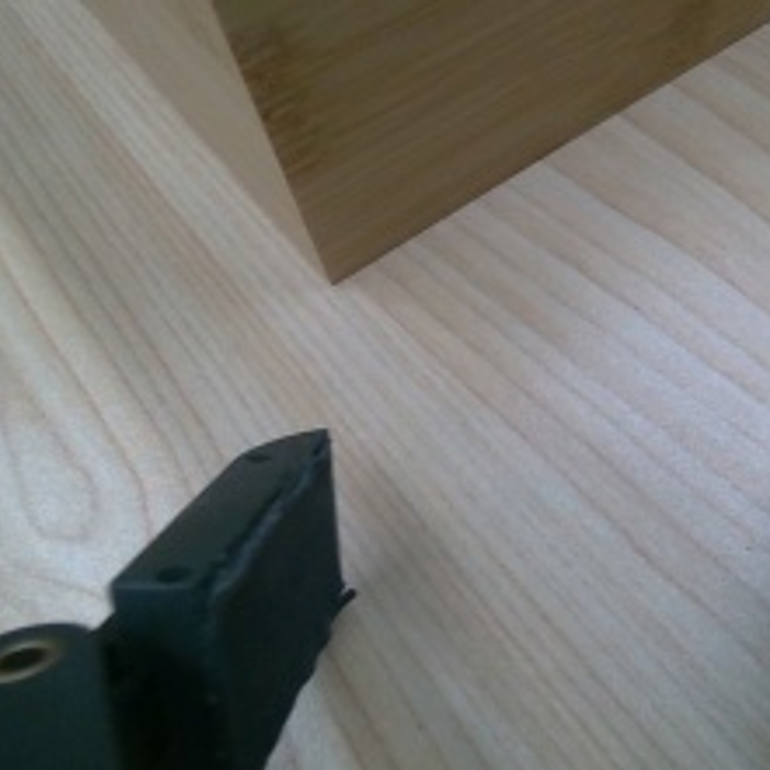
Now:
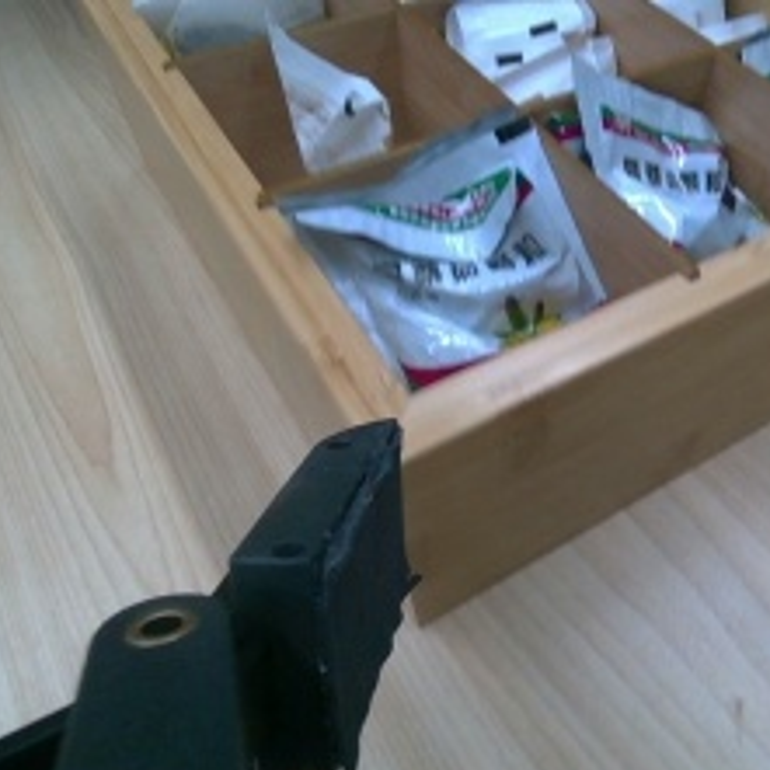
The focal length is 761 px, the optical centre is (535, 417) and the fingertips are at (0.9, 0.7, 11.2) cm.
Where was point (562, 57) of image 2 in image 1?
out of view
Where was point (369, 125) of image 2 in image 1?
out of view
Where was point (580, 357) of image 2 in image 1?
out of view
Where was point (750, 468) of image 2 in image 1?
out of view
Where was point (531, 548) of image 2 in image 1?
[484, 177]
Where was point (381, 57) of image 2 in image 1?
out of view
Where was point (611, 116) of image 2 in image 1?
out of view
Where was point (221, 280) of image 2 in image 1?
out of view
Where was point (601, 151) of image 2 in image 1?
out of view
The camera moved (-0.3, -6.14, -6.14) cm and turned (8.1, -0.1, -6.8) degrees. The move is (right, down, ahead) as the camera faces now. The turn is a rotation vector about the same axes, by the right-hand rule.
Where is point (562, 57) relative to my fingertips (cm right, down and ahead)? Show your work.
In image 1: out of view, so can't triangulate
Depth ~ 24.5 cm
Right of the camera = (x - centre x) * depth / focal length = (562 - 535) * 24.5 / 761 = 0.9 cm
Down from the camera = (y - centre y) * depth / focal length = (57 - 417) * 24.5 / 761 = -11.6 cm
From the fingertips = (right, down, depth) - fingertips = (0.9, -11.6, 24.5) - (0.9, 0.7, 11.2) = (0.0, -12.3, 13.3) cm
If I closed now, would that point be between the fingertips? no
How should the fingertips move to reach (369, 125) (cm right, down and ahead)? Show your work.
In image 1: out of view, so can't triangulate
Depth ~ 20.0 cm
Right of the camera = (x - centre x) * depth / focal length = (369 - 535) * 20.0 / 761 = -4.4 cm
Down from the camera = (y - centre y) * depth / focal length = (125 - 417) * 20.0 / 761 = -7.7 cm
From the fingertips = (right, down, depth) - fingertips = (-4.4, -7.7, 20.0) - (0.9, 0.7, 11.2) = (-5.3, -8.4, 8.8) cm
If I closed now, would that point be between the fingertips? no
